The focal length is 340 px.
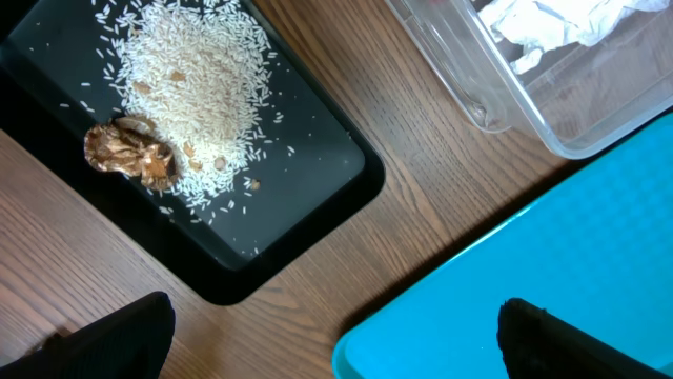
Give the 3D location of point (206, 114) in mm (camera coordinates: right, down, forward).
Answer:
(-103, -60, 267)

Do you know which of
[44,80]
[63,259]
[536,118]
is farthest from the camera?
[63,259]

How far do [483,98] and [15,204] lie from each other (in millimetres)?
402

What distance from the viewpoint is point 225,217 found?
11.87 inches

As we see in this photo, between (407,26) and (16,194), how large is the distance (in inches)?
13.81

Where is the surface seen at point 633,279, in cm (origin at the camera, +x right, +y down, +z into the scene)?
(30.2, 9.1, 34.6)

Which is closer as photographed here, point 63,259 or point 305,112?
point 305,112

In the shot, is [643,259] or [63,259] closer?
[63,259]

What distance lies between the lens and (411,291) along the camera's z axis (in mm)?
330

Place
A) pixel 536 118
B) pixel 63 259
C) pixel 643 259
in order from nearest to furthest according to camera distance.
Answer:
pixel 536 118 < pixel 63 259 < pixel 643 259

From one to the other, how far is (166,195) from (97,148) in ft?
0.204

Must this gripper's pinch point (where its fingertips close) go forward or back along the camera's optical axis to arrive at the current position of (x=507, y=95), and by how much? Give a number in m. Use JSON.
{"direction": "forward", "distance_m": 0.130}

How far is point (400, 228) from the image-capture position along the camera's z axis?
0.316 metres

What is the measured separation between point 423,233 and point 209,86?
8.72 inches

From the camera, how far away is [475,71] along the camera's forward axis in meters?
0.252

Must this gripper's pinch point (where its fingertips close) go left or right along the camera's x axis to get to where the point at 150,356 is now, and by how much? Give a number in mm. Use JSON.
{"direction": "left", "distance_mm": 46}

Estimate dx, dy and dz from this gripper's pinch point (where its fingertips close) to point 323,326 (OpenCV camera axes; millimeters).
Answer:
(-15, 105, 254)

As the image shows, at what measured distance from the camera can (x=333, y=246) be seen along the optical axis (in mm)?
319

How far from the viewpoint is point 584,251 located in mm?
332

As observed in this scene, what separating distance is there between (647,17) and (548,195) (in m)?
0.152

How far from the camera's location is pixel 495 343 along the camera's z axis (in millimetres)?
365

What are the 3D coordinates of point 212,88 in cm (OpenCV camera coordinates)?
(-9.7, -7.8, 26.2)

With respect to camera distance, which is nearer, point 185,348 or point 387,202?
point 387,202

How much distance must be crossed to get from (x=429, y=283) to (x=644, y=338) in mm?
260

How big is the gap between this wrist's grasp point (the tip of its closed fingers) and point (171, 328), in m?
0.047

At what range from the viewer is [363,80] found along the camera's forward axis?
270 mm

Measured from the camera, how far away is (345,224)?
311 mm
